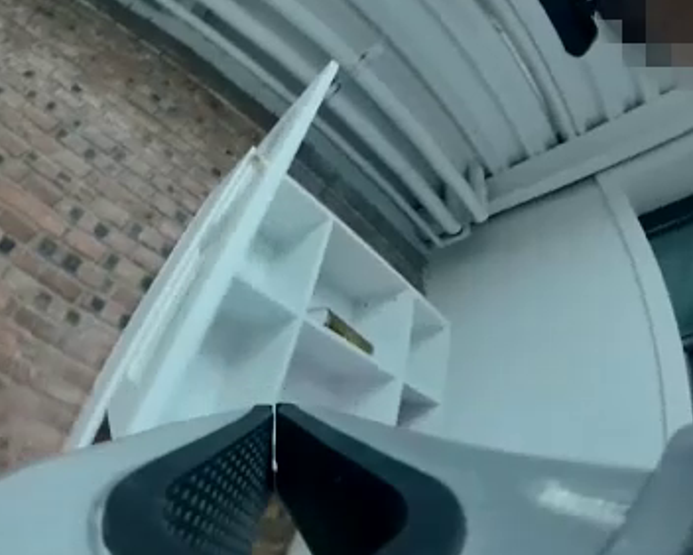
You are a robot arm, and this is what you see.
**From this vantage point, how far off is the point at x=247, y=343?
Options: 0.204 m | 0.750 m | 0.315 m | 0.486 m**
0.750 m

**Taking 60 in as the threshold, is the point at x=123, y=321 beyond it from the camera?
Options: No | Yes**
No

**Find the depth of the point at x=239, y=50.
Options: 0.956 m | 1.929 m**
0.956 m

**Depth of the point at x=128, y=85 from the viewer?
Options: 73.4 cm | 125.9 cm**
73.4 cm

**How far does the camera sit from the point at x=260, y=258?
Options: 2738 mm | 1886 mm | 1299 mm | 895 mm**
895 mm

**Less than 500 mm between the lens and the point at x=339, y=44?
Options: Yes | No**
No

